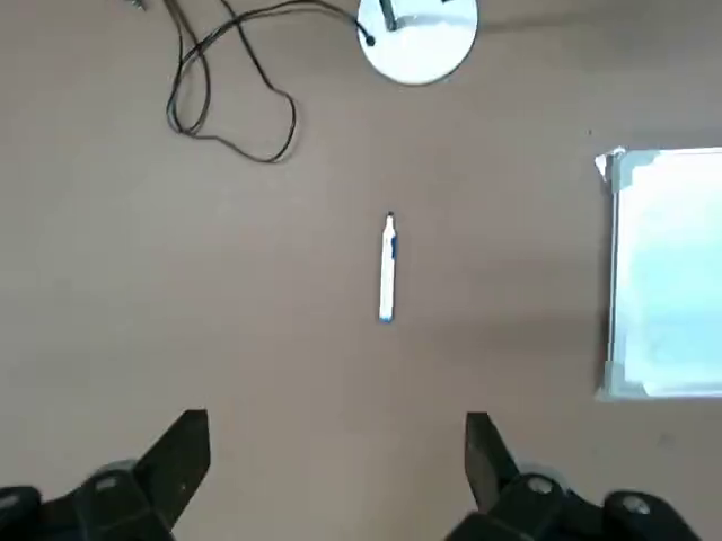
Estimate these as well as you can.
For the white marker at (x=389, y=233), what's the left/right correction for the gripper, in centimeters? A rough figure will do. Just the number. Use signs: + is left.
-3
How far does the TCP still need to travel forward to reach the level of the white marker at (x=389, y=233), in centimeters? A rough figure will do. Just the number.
39
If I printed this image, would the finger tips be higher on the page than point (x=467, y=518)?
yes
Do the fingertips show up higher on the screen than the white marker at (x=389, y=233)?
no
